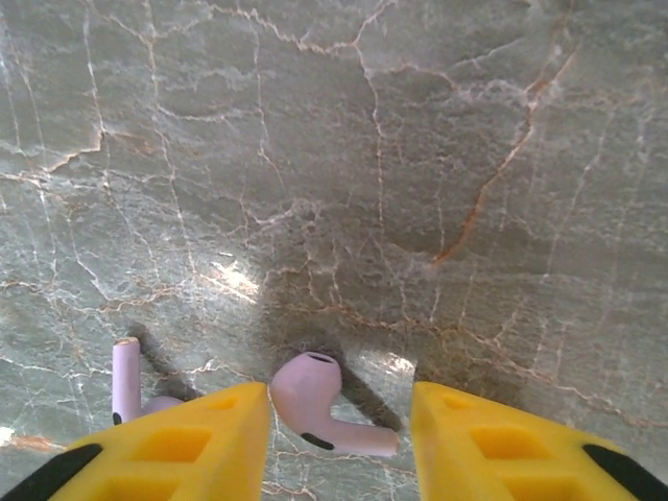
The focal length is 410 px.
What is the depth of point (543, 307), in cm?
8.0
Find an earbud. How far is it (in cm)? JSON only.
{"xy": [305, 388], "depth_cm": 8.7}
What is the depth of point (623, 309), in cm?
7.7
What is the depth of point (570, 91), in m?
0.067
